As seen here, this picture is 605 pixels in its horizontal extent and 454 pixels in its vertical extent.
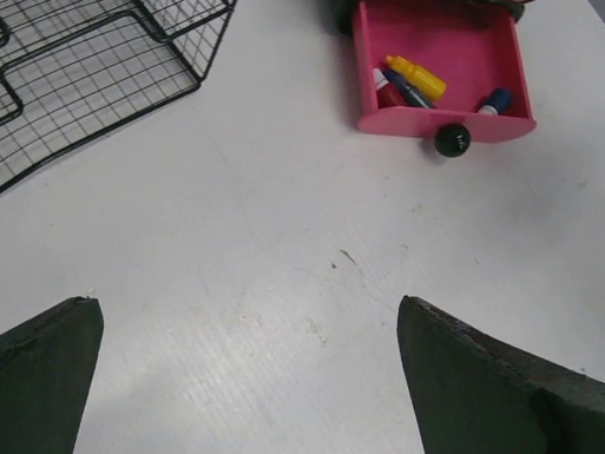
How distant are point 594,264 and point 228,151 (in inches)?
14.88

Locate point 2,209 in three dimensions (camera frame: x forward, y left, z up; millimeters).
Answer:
(331, 204, 12)

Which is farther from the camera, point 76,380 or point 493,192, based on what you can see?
point 493,192

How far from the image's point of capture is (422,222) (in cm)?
46.3

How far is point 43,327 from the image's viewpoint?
0.107 metres

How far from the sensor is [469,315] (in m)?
0.451

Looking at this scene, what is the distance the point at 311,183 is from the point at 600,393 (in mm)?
358

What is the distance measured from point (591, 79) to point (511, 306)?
0.315m

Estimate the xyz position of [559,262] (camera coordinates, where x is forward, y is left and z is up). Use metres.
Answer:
(0.510, -0.243, -0.034)

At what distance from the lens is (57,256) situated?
33.5 centimetres

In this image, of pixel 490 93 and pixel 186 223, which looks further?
pixel 490 93

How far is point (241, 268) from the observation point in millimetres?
384

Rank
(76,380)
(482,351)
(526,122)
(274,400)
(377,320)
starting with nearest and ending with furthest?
(482,351), (76,380), (274,400), (377,320), (526,122)

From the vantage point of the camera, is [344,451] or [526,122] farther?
[526,122]

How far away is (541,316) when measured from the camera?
1.579ft

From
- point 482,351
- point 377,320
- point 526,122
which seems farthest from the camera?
point 526,122

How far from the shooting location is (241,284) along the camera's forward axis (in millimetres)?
379

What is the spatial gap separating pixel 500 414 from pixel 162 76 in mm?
382

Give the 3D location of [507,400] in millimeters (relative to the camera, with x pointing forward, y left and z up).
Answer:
(87, -34, -29)

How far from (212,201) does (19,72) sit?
0.565ft

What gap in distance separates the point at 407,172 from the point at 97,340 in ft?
1.226

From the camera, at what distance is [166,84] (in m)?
0.406

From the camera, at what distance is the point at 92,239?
0.347m
